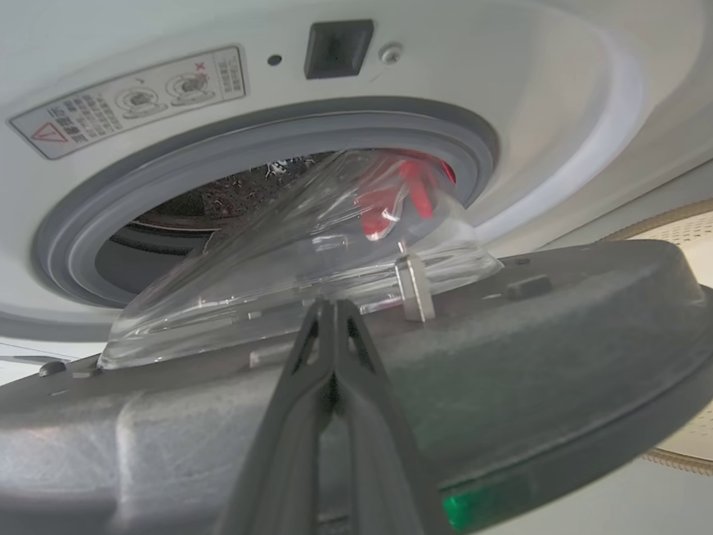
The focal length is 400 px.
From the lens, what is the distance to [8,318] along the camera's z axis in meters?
0.25

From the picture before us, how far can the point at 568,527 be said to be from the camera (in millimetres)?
614

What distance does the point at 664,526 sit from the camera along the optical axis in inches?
18.96

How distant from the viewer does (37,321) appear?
10.84 inches

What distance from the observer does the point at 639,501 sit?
0.51 metres

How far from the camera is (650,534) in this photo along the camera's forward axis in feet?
1.63

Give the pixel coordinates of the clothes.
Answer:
(396, 199)

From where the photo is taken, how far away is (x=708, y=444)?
1.444 feet

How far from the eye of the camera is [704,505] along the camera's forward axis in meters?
0.44
